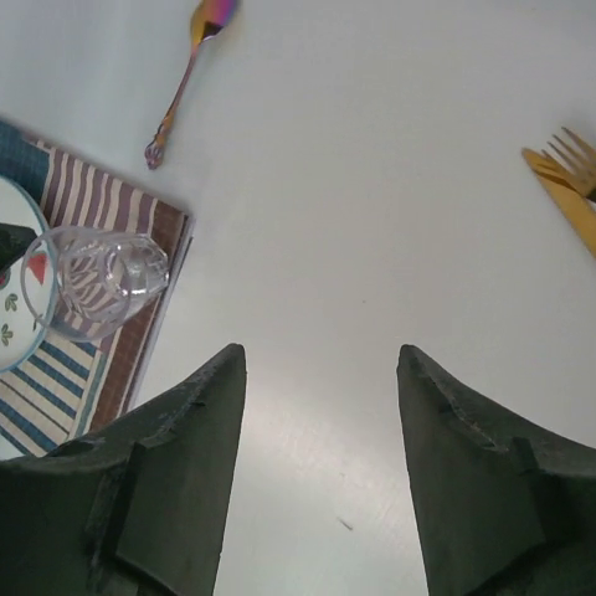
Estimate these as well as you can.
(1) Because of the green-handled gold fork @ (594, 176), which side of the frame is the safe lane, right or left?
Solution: left
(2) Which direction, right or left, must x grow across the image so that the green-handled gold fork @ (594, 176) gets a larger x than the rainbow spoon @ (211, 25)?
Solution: right
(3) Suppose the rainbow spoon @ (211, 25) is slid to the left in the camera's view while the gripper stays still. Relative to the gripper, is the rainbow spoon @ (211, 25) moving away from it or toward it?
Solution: away from it
